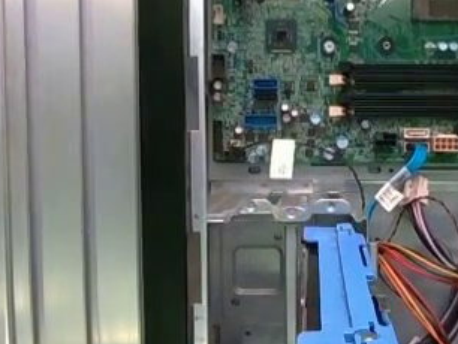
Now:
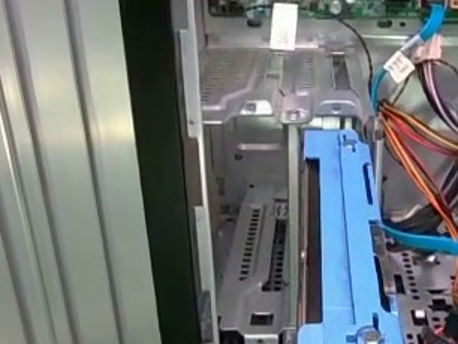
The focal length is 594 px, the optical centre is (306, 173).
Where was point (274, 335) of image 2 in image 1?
out of view
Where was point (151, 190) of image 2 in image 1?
[153, 284]
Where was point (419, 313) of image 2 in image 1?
out of view
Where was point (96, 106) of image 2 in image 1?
[99, 252]
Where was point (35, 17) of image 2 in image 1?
[52, 167]
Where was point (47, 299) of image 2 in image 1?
out of view
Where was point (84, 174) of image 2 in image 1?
[79, 322]
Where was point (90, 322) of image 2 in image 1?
out of view
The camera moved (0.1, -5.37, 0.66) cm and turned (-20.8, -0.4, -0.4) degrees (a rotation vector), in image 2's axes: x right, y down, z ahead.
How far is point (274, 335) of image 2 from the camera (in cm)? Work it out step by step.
Match in image 1: out of view, so can't triangulate
Depth ≈ 29.9 cm
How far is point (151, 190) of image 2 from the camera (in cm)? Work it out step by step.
Match in image 1: (153, 284)
Lens distortion: small
With the camera's turn undone = (153, 284) rotated by (20.8, 0.4, 0.4) degrees = (158, 65)
Disparity in y = 65 − 190 = -125 px
Pixels from centre = 65 − 173 = -108 px
Depth = (focal length × move down − pixels from centre × move ahead) / disparity = (594 × (-5.37) − (-108) × 0.66) / (-125) = (-3189.78 − (-71.28)) / (-125) = -3118.5 / (-125) = 24.9 cm
